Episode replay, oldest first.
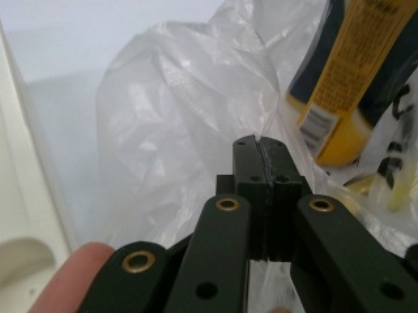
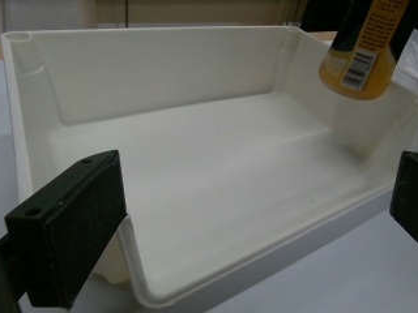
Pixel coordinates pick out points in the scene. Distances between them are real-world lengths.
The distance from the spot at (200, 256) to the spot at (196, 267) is 0.4 in.
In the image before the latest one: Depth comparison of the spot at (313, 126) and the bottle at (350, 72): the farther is the spot at (313, 126).
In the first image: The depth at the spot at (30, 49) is 8.9 in.
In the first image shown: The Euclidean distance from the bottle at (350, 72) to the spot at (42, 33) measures 9.4 in.
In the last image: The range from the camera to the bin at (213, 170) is 9.9 in.
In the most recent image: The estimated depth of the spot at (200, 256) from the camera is 7.4 in.
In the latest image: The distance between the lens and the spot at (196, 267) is 7.1 in.
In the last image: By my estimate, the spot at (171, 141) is 10.8 in from the camera.
